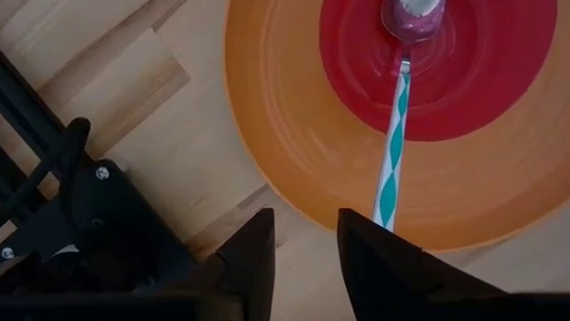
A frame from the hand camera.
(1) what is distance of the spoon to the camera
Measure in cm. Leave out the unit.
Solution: 19.1
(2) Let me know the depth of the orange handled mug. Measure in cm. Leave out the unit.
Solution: Not visible
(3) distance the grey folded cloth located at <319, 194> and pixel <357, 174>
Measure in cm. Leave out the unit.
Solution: No grey folded cloth in view
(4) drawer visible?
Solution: Nope
